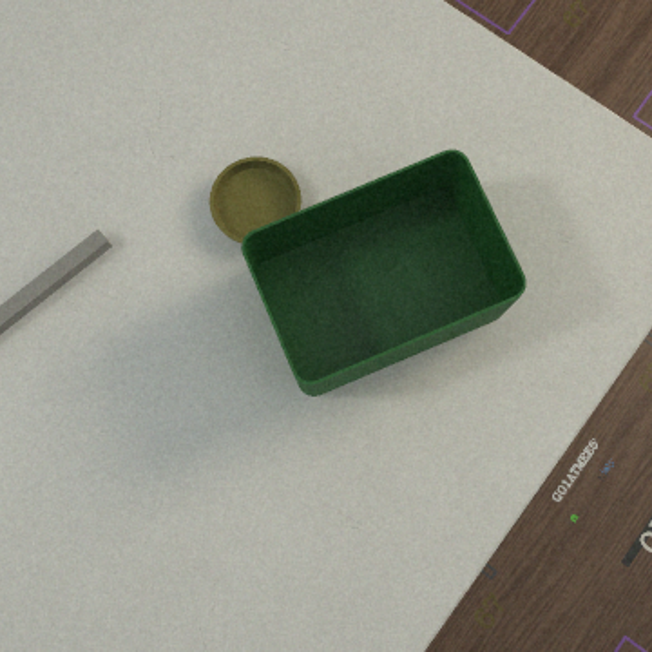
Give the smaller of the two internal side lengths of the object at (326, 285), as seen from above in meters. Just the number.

0.087

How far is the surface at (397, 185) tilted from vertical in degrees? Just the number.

0

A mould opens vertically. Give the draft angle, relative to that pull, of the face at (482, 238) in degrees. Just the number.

1

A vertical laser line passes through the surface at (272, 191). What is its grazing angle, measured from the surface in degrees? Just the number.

90

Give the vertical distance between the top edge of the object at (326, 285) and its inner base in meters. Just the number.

0.061

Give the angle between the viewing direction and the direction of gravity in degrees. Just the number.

10

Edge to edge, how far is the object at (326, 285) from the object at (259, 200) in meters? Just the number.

0.006

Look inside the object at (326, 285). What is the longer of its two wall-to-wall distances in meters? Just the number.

0.130

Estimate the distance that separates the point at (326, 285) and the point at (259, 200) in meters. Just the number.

0.068

